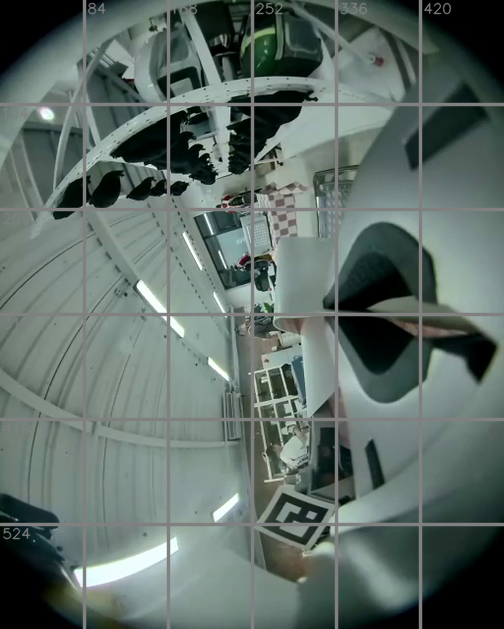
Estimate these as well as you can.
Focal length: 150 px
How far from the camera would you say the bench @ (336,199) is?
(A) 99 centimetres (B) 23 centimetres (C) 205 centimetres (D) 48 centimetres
D
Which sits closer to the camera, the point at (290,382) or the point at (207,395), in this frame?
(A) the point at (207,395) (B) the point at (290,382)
A
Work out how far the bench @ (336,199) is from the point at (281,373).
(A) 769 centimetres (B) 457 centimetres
B
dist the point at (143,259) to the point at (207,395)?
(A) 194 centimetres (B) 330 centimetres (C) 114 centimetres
B
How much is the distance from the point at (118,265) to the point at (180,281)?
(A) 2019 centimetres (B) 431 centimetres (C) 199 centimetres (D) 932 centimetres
C
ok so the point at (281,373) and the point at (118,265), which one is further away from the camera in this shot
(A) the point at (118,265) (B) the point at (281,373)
B
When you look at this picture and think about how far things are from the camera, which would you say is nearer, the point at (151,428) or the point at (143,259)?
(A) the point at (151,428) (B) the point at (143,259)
A
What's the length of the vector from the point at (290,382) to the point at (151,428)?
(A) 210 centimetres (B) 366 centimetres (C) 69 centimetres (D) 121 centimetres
B
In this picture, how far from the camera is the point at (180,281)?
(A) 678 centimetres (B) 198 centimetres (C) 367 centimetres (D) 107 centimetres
C
